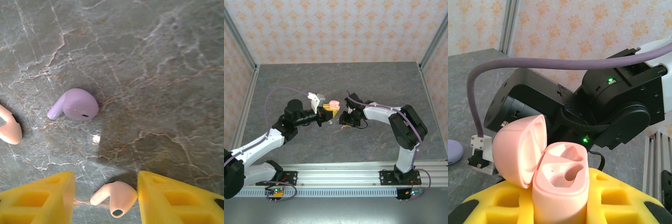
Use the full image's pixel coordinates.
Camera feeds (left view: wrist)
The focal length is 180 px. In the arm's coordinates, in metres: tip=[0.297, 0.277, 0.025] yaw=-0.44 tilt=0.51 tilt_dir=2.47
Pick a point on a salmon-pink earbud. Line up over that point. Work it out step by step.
Salmon-pink earbud: pixel (115, 198)
Where the gripper would land: (112, 171)
Error right in the picture ~ 0.006 m
Error up in the picture ~ -0.009 m
Picture right, in the arm's axes = (cos(yaw), sin(yaw)) = (cos(-0.44), sin(-0.44)) = (0.905, -0.426)
Picture up, in the arm's axes = (-sin(yaw), cos(yaw)) = (0.426, 0.905)
Move = error right * picture right + error up * picture up = 0.006 * (0.905, -0.426) + (-0.009) * (0.426, 0.905) = (0.002, -0.011) m
New position = tip + move = (0.297, 0.277) + (0.002, -0.011) = (0.299, 0.266) m
Distance to move = sqrt(0.002**2 + (-0.011)**2) = 0.011 m
Already lined up (within 0.02 m)? 0.011 < 0.02, so yes
